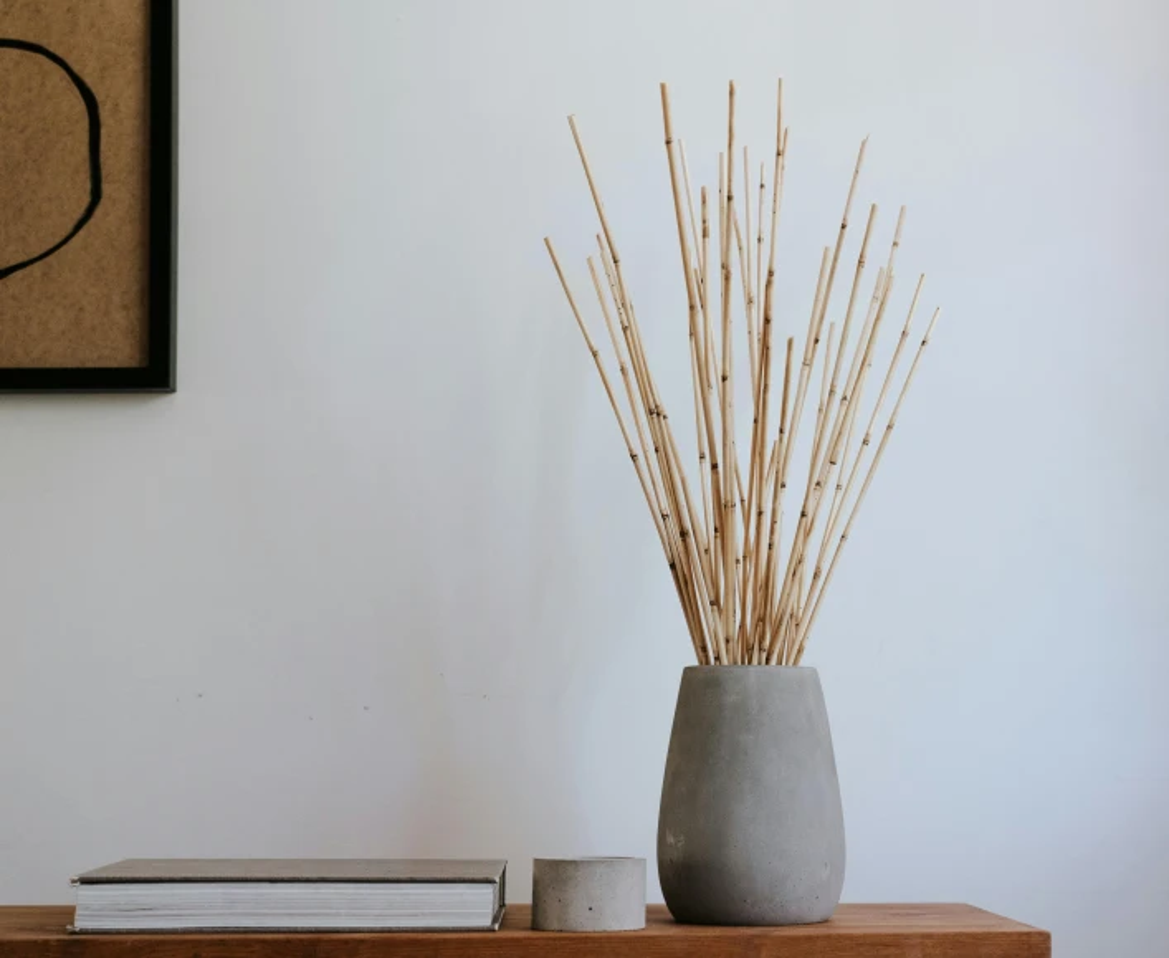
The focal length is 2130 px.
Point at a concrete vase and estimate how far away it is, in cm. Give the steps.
Position in the image: (751, 801)
Edges: (748, 665), (751, 924)
Size in pixels = √((751 − 748)² + (924 − 665)²) = 259 px
Physical size ≈ 18.1 cm
Depth = focal length × physical size ÷ size in pixels = 2130 × 18.1 ÷ 259 = 148.9 cm
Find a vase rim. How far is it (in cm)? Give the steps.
Position in the image: (753, 667)
Edges: (687, 667), (814, 667)
Size in pixels = 814 − 687 = 127 px
Physical size ≈ 9.1 cm
Depth = focal length × physical size ÷ size in pixels = 2130 × 9.1 ÷ 127 = 152.6 cm
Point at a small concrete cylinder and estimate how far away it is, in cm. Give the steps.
Position in the image: (587, 894)
Edges: (533, 895), (644, 894)
Size in pixels = √((644 − 533)² + (895 − 894)²) = 111 px
Physical size ≈ 7.5 cm
Depth = focal length × physical size ÷ size in pixels = 2130 × 7.5 ÷ 111 = 143.9 cm
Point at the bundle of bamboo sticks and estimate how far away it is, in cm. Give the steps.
Position in the image: (753, 492)
Edges: (733, 85), (768, 661)
Size in pixels = √((768 − 733)² + (661 − 85)²) = 577 px
Physical size ≈ 42.6 cm
Depth = focal length × physical size ÷ size in pixels = 2130 × 42.6 ÷ 577 = 157.3 cm
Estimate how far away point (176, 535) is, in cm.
174.4
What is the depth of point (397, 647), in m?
1.734
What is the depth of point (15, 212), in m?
1.763
